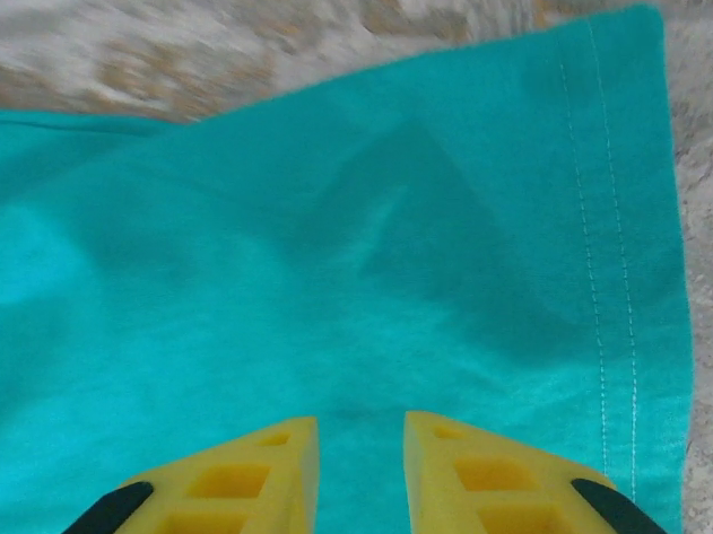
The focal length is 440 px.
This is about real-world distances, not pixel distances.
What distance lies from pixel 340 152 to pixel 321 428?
0.263 ft

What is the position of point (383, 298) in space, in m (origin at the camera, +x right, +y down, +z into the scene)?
(0.007, 0.009, 0.121)

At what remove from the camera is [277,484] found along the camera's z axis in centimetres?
6.4

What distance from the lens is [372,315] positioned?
0.12 metres

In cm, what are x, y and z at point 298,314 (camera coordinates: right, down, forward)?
(-1.6, 1.4, 12.6)

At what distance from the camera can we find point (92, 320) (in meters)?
0.14

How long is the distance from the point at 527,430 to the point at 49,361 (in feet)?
0.48

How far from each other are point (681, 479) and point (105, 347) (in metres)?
0.17

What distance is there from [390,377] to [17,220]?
0.390ft

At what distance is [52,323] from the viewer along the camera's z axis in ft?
0.45

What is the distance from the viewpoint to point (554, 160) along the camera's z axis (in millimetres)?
107

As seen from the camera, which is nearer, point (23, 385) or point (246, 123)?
point (246, 123)

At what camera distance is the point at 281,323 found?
0.13 meters

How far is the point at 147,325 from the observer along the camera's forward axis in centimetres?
13.3

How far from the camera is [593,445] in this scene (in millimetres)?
120
